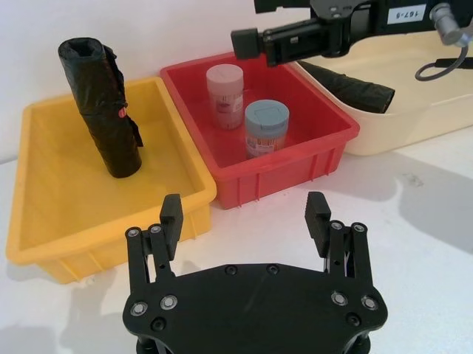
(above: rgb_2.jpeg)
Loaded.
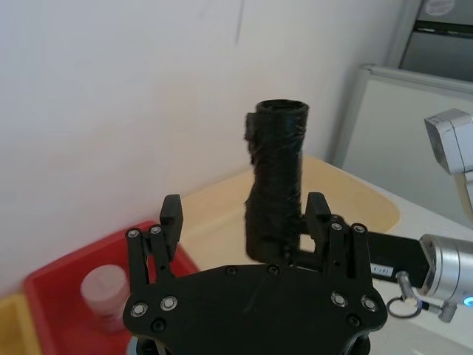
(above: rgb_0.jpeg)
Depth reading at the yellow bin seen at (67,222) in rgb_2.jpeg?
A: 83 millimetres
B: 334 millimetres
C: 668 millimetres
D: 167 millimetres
B
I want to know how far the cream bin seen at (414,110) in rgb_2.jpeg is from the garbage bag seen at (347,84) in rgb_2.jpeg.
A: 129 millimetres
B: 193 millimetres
A
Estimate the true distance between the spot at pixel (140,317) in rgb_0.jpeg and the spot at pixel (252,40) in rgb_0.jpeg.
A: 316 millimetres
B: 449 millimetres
B
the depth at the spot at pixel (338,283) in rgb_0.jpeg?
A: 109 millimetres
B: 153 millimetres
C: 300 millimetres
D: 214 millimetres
A
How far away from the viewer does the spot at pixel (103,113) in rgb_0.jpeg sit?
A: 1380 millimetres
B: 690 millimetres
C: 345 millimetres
C
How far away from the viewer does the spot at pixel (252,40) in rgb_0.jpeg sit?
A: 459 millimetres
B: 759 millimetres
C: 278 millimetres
A
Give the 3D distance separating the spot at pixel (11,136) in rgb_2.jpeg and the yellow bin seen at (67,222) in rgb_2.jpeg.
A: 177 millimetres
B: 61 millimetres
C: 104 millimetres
A
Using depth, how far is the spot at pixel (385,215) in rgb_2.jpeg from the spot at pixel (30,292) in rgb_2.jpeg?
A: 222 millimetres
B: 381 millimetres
B
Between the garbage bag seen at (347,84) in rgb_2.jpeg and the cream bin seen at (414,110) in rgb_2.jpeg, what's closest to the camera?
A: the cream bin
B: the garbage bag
A
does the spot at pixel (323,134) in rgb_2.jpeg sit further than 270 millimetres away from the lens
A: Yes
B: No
A
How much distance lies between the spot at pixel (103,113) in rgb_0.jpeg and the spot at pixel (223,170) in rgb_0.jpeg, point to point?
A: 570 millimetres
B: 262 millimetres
B
